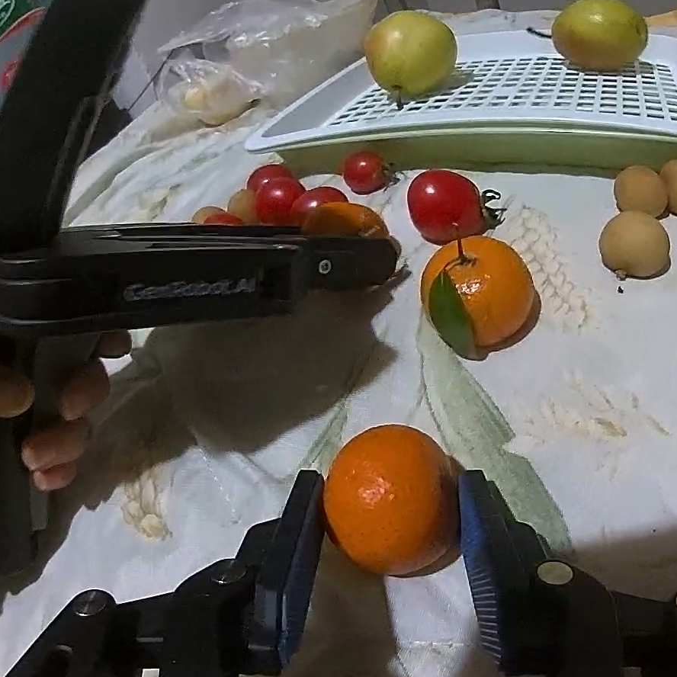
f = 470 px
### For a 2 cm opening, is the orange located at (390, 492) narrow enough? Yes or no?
no

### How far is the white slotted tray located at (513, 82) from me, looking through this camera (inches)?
Somewhere near 12.1 in.

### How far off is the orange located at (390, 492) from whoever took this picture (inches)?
Maybe 4.0 in.

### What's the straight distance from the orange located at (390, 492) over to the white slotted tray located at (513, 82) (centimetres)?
Best guess: 33.7 cm.

